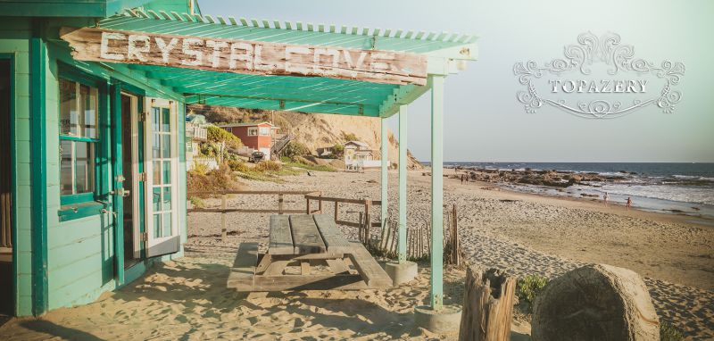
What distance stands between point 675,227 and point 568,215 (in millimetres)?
3615

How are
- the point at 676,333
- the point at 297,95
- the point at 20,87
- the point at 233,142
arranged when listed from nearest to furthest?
the point at 20,87
the point at 676,333
the point at 297,95
the point at 233,142

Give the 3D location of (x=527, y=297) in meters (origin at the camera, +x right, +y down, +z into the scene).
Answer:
(2.10, 1.57, 5.24)

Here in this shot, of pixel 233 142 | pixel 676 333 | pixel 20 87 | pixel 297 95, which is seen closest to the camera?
pixel 20 87

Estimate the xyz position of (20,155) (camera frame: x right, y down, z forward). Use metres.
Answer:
(-2.97, -0.13, 3.73)

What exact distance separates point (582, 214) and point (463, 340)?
1772cm

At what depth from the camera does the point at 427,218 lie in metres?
14.3

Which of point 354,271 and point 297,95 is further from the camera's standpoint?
point 297,95

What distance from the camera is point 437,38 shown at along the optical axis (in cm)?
418

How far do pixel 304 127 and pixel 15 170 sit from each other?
53589 millimetres

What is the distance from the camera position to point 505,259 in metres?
8.45

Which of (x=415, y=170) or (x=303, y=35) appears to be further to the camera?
(x=415, y=170)

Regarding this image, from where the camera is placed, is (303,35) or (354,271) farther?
(354,271)

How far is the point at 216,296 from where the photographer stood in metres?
4.96

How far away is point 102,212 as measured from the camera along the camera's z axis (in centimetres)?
456

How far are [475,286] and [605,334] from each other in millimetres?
1339

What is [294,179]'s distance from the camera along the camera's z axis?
1118 inches

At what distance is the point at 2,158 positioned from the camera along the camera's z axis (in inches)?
225

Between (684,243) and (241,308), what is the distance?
1374 cm

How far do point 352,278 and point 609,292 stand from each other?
2.30m

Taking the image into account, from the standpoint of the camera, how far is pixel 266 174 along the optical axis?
26.9 m

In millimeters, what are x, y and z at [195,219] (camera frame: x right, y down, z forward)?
(-4598, 1381, 12023)

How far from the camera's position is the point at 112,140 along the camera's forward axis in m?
4.80
